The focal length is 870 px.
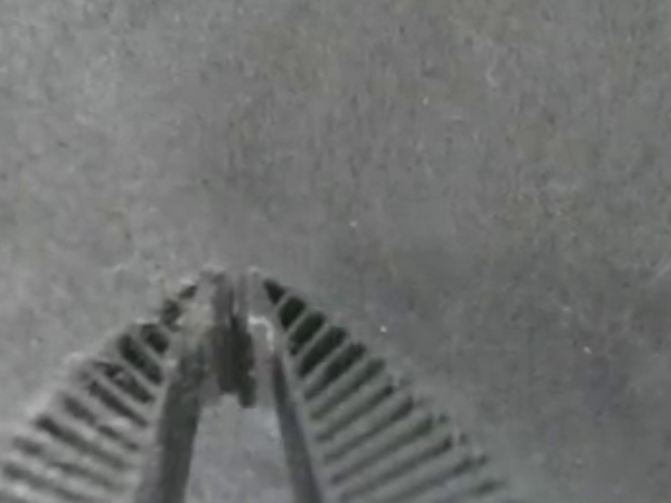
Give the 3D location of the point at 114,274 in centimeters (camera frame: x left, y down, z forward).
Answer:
(3.6, 0.4, 14.1)

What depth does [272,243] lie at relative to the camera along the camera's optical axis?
14.1 centimetres

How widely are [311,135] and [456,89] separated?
0.024 metres

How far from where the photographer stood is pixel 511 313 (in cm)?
14.5

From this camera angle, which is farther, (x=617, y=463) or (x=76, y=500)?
(x=617, y=463)

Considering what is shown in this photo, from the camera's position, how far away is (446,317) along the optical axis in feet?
0.474

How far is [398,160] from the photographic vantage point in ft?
0.461

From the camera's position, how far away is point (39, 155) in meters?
0.138

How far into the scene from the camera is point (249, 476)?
147mm

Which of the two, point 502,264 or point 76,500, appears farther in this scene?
point 502,264

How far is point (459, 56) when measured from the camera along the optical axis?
0.455ft

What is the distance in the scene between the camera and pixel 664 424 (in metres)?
0.149

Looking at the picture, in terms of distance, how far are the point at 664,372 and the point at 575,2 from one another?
0.203ft

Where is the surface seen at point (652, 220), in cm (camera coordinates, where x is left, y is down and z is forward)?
(-5.1, -0.5, 14.4)

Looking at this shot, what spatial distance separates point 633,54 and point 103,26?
8.5 centimetres

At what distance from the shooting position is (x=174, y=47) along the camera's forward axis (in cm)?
13.6

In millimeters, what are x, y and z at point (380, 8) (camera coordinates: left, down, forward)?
(-7, -39, 137)

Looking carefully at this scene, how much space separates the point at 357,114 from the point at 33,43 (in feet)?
0.173

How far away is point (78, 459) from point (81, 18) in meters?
0.074

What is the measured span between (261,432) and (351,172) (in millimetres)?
45

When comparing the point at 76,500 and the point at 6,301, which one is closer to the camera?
the point at 76,500
